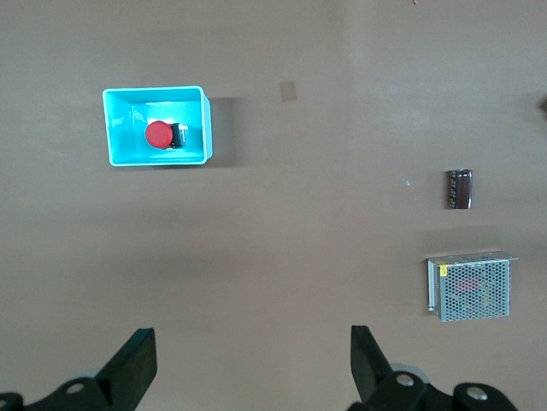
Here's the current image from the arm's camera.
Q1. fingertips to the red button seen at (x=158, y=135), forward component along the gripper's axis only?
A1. The red button seen at (x=158, y=135): 31.7 centimeters.

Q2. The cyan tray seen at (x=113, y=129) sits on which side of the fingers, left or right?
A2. Confirmed: left.

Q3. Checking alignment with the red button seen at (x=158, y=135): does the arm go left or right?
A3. That's left.

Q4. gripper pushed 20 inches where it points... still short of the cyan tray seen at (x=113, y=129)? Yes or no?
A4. No

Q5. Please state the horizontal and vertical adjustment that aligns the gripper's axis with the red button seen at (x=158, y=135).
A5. Move the gripper 15.7 centimeters left and 13.9 centimeters up.

